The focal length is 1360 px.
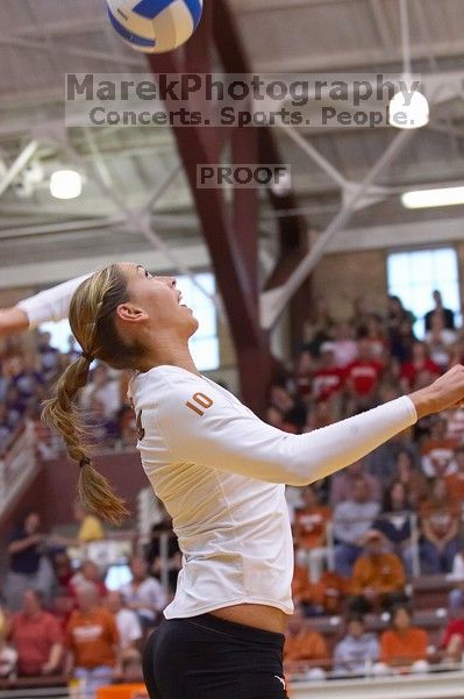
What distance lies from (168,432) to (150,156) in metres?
15.2

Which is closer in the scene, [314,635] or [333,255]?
[314,635]

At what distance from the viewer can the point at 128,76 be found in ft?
50.7

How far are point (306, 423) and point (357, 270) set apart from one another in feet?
15.3

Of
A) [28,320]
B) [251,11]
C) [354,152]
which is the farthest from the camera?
[354,152]

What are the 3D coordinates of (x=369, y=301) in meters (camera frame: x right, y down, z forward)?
(1.90, -0.66, 18.87)

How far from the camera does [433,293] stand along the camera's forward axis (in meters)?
17.0

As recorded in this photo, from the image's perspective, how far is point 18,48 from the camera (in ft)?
50.9

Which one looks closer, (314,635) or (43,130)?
(314,635)

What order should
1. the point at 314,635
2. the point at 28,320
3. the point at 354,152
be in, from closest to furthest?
1. the point at 28,320
2. the point at 314,635
3. the point at 354,152

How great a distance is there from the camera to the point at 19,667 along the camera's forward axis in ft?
37.3

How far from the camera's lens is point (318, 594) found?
455 inches

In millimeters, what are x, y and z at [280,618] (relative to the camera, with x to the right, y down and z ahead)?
(106, 583, 2946)

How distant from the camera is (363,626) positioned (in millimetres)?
10835

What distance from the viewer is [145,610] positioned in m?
11.7

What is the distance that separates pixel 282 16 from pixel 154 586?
656cm

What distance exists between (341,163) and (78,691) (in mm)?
9355

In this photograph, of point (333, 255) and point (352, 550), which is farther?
point (333, 255)

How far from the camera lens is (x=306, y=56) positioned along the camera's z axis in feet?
50.4

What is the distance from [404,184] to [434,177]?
16.1 inches

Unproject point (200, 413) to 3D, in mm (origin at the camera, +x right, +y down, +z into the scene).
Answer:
(-67, 136, 2895)

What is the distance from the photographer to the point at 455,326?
1659 centimetres

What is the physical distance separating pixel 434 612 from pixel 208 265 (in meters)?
9.33
